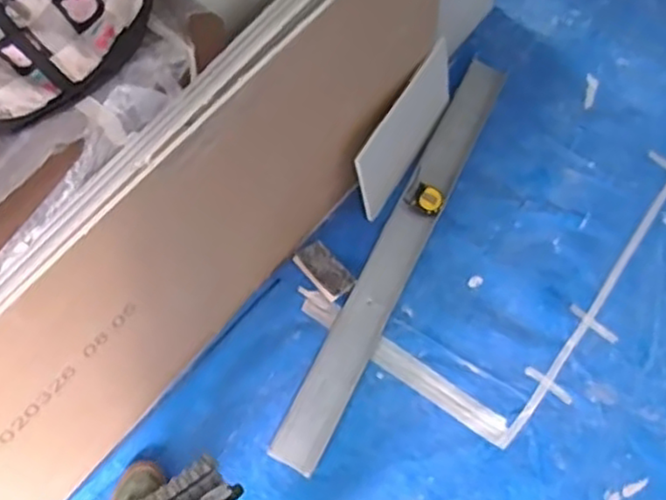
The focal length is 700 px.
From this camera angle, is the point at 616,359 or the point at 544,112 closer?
the point at 616,359

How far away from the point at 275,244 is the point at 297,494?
1.683 ft

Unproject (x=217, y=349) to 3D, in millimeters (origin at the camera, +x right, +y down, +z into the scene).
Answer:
(-245, 210, 1472)

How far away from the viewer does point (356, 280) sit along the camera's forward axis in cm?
155.1

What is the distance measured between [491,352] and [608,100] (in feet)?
2.481

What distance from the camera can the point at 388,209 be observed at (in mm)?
1638

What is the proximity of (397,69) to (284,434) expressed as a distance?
79.2 cm

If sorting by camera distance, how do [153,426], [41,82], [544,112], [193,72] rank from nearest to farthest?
[41,82], [193,72], [153,426], [544,112]

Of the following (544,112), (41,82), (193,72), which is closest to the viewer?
(41,82)

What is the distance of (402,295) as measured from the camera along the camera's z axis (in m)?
1.555

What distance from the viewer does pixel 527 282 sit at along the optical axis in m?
1.597

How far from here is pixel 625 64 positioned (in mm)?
1834

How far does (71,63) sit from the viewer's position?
913 mm

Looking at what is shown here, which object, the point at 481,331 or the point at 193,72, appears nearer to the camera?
the point at 193,72

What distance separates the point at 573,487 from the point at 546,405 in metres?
0.170

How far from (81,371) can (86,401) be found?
82 mm

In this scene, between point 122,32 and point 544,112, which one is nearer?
point 122,32

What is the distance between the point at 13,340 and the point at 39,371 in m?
0.120

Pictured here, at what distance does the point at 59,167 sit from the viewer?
0.903 meters

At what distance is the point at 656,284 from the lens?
161.0cm

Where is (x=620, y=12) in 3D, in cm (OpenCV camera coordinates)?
(79.3, -65.6, 192.5)

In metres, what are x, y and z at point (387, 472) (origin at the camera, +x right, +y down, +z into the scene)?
(0.111, 0.454, 1.422)

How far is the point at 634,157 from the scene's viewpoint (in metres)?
1.732
